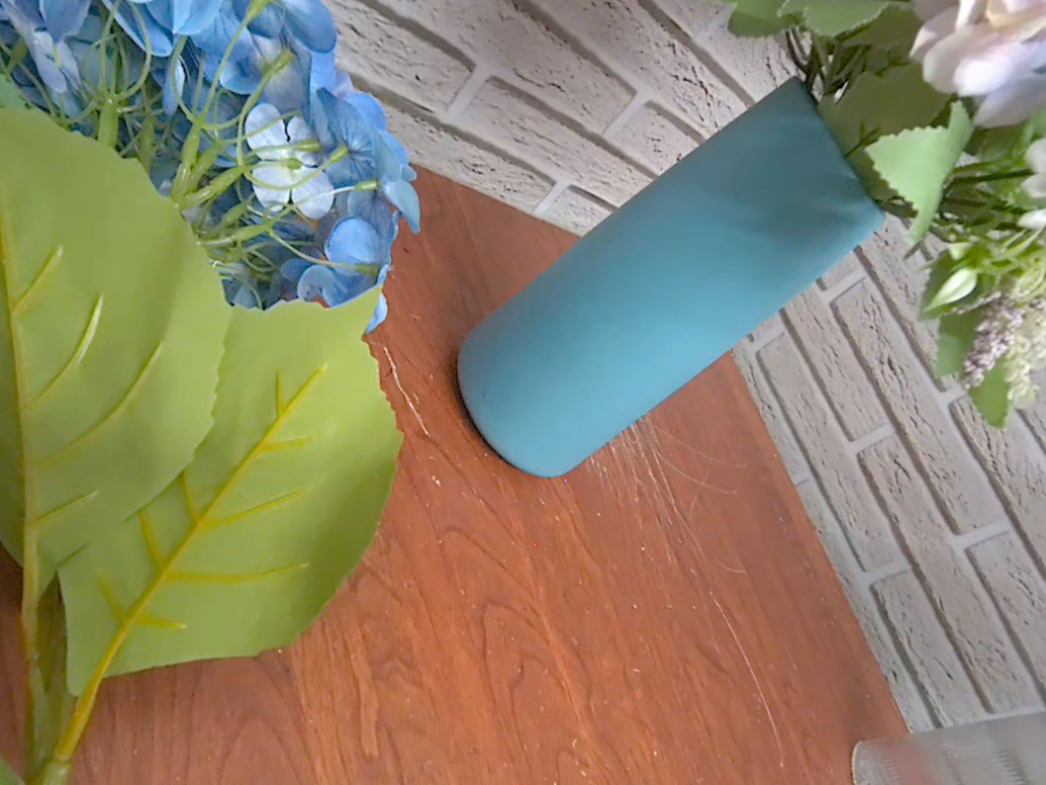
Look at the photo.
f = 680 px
Query: To put the blue hydrangea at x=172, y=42 at the image centre by sliding the object itself, should it move left or right?
Result: right
Query: If a spotlight crossed the photo starting at the right edge, would it light the blue hydrangea before or after lighting the centre?
Result: after
Query: Suppose I mirror this picture across its horizontal axis. Would the blue vase then appear on the right or left?
Result: right
Query: To slide the blue vase away from the centre of the photo, which side of it should you push on, left or right?
Result: left
